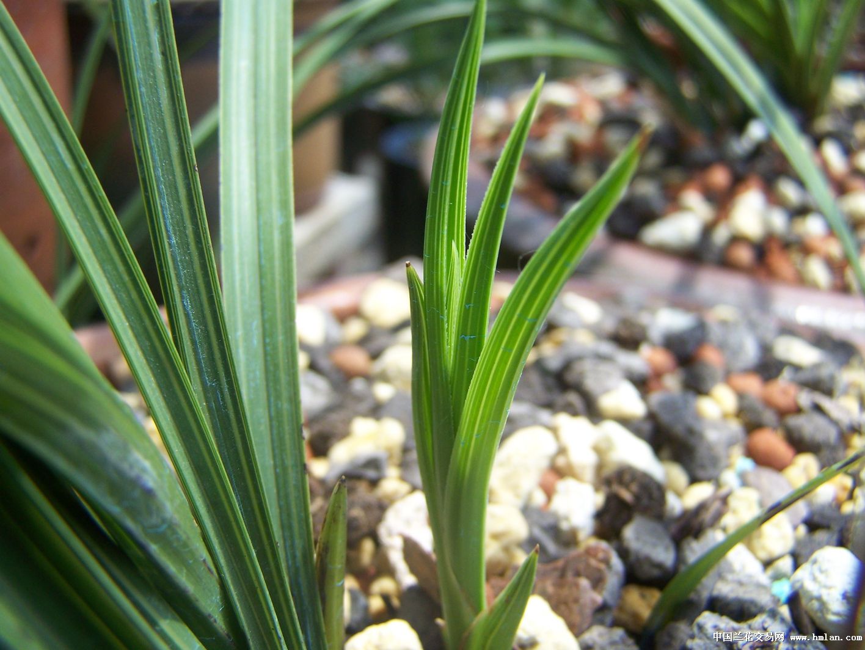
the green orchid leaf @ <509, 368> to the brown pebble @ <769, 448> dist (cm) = 8.2
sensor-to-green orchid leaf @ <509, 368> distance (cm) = 13.1
